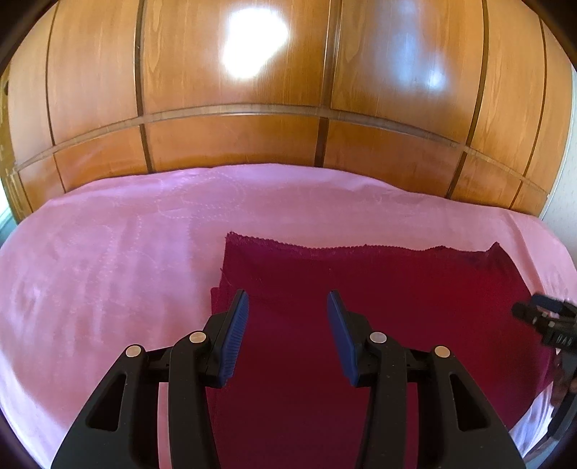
### Identify the one closer to the camera: point x=170, y=119 or point x=463, y=183.
A. point x=170, y=119 B. point x=463, y=183
A

### Identify the one closer to the camera: point x=227, y=203 or point x=431, y=143.
A. point x=431, y=143 B. point x=227, y=203
B

### How far from point x=472, y=263 is point x=170, y=119?
A. 58.5 centimetres B. 32.4 centimetres
A

### How far back from the lens is point x=472, y=263?
A. 13.2 centimetres B. 23.9 centimetres
B

### Distance of point x=429, y=174 from the lens?
A. 96.2 centimetres B. 44.0 centimetres
B

### How far is point x=431, y=143 from point x=228, y=97?
A. 4.6 centimetres B. 9.8 centimetres C. 44.1 centimetres D. 20.8 centimetres
C

### Point x=228, y=97 is how far from the camera?
A. 34.1 centimetres B. 73.3 centimetres
A

